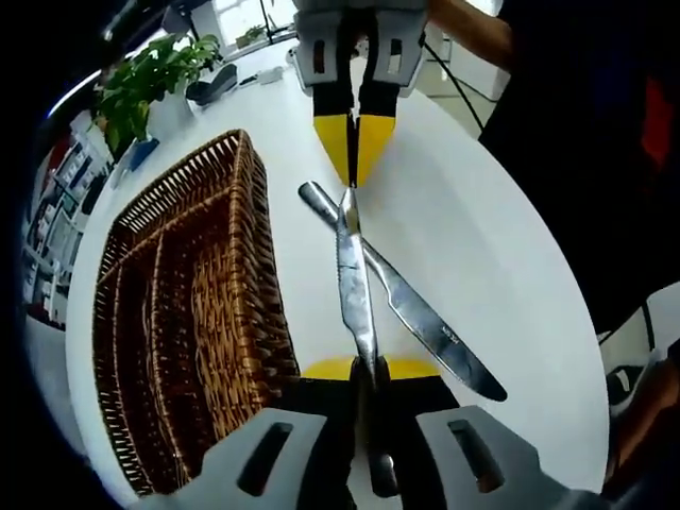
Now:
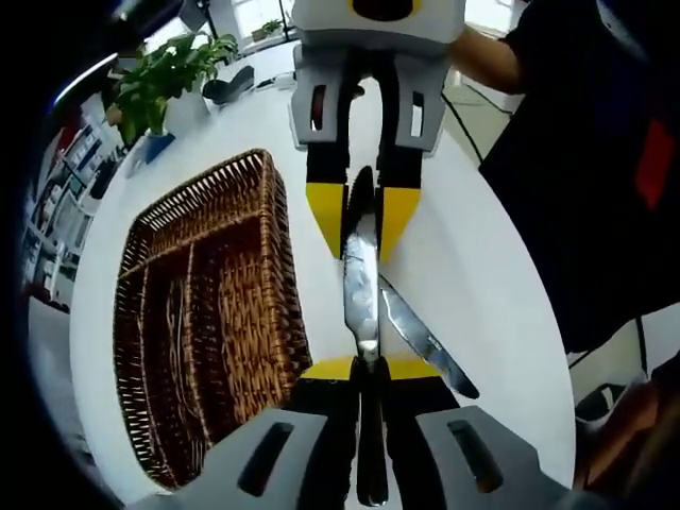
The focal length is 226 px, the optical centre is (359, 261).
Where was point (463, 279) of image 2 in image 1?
[477, 255]
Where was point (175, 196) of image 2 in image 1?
[152, 191]
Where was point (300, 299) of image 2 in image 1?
[280, 290]
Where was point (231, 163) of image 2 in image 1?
[206, 148]
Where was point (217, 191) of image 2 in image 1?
[194, 182]
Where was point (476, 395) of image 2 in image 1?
[502, 395]
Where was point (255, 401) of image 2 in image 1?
[235, 417]
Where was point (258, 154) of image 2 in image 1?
[235, 135]
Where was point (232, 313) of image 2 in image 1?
[205, 313]
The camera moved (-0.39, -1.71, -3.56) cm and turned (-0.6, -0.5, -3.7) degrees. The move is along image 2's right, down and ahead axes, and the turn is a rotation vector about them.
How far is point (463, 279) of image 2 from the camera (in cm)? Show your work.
In image 1: (477, 255)
Lens distortion: too large to triangulate
Estimated depth ≈ 18.5 cm
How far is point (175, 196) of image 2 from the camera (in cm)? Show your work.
In image 1: (152, 191)
Lens distortion: too large to triangulate
Estimated depth ≈ 20.9 cm
